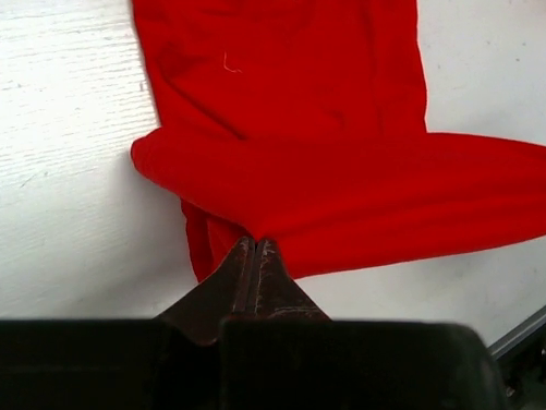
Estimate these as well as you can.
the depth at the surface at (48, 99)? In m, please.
That's 0.263 m.
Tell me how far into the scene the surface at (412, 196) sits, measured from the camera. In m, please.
Its depth is about 0.208 m.
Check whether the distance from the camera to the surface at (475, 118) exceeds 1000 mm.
No
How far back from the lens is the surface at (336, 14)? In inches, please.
That's 14.0 in.
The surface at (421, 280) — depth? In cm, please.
Maybe 42.5 cm.
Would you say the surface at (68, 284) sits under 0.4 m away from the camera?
Yes
